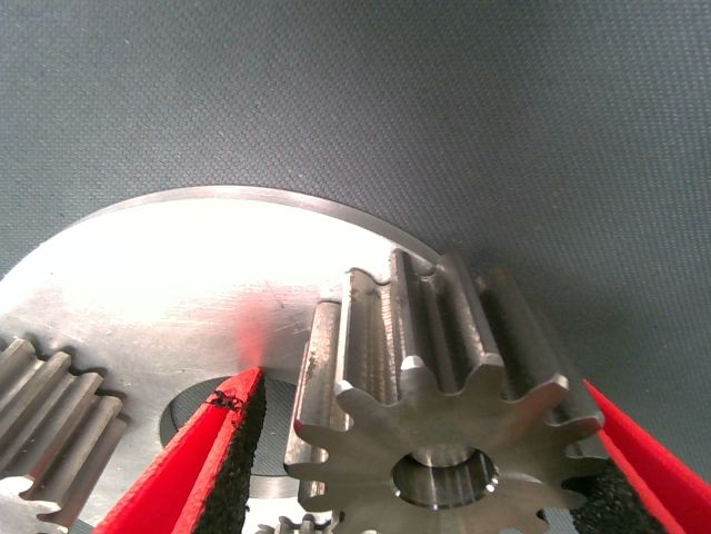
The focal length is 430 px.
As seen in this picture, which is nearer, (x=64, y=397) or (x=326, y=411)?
(x=326, y=411)

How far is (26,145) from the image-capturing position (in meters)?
0.075

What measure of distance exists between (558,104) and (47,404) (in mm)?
115

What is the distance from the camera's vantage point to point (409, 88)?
0.241 ft

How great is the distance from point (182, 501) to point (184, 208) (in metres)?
0.050

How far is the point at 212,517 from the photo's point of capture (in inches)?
2.55

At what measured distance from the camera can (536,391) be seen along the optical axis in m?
0.059

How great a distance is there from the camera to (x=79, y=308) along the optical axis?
0.088 meters

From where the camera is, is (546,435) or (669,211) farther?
(669,211)

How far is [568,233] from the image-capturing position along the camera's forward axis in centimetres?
8.9

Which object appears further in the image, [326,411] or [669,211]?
[669,211]

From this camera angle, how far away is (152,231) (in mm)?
80

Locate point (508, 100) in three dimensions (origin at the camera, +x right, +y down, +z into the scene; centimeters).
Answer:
(2.6, -2.8, 7.5)

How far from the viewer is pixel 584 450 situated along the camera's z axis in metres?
0.068

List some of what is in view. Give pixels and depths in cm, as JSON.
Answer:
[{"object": "straight-toothed gear", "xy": [444, 389], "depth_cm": 6.1}]

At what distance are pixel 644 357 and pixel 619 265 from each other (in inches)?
1.19

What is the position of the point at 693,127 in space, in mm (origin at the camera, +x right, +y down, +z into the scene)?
(61, -25, 78)
